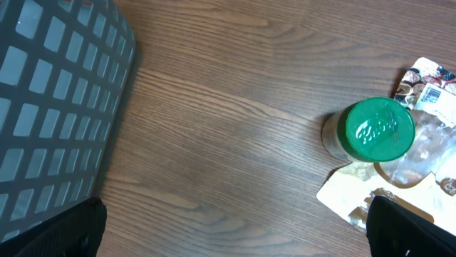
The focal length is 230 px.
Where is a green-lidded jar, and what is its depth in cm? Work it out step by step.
Location: (368, 133)
Edges: (368, 98), (368, 161)
Size in the image = 161 - 98 = 63 px
Actual size ~ 6.2 cm
Depth = focal length * actual size / size in the image = 230 * 6.2 / 63 = 22.6 cm
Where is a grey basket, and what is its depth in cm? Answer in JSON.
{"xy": [68, 46], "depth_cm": 20.1}
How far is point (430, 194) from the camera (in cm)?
28.7
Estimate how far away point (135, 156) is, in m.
0.339
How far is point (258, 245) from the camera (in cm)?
30.6
